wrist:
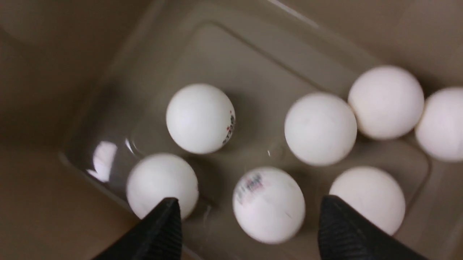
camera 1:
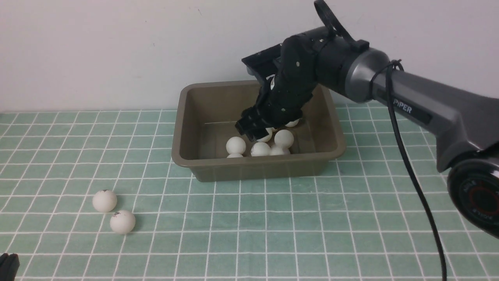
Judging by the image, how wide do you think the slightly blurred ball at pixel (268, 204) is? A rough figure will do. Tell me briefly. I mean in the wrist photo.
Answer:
The width of the slightly blurred ball at pixel (268, 204) is 39mm.
